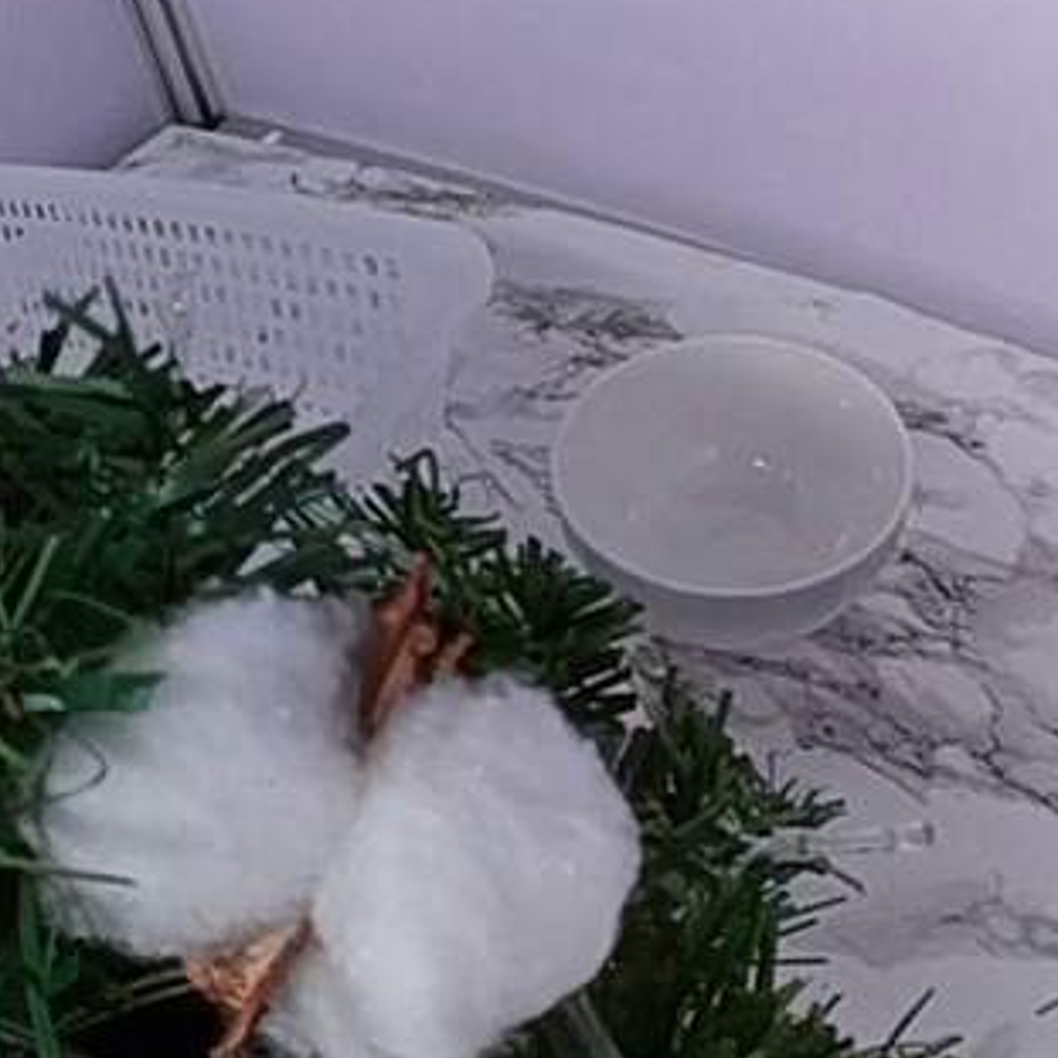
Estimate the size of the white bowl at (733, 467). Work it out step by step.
Actual span ≈ 11.4 cm
Opposite edges: (556, 493), (910, 493)
Apparent span = 910 - 556 = 354 px
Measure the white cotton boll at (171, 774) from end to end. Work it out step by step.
Actual span ≈ 2.3 cm
Opposite edges: (50, 772), (363, 779)
Apparent span = sqrt((363 - 50)^2 + (779 - 772)^2) = 313 px
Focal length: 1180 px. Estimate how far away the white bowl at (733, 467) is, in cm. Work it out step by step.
Distance = focal length * actual span / apparent span = 1180 * 11.4 / 354 = 38.0 cm
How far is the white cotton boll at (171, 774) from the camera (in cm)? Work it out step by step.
Distance = focal length * actual span / apparent span = 1180 * 2.3 / 313 = 8.7 cm
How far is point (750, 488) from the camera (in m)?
0.402
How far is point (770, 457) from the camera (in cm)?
39.9
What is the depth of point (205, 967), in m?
0.080
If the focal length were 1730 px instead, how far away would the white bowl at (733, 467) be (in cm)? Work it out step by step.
Distance = focal length * actual span / apparent span = 1730 * 11.4 / 354 = 55.7 cm
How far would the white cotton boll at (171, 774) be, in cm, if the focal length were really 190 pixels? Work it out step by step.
Distance = focal length * actual span / apparent span = 190 * 2.3 / 313 = 1.4 cm
